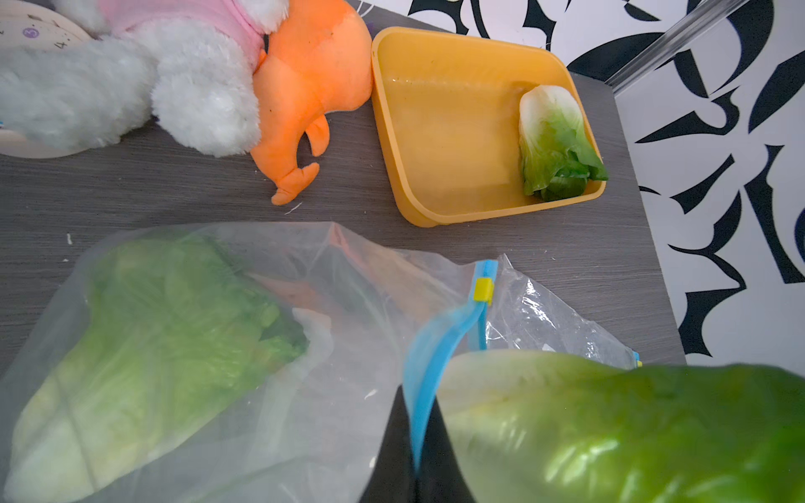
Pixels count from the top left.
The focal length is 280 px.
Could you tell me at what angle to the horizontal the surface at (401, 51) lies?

81 deg

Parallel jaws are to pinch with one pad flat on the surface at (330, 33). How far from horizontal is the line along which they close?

69 deg

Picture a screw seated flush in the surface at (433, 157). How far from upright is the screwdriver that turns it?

2 deg

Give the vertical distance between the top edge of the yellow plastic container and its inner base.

6 cm

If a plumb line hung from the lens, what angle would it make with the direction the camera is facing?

24 deg

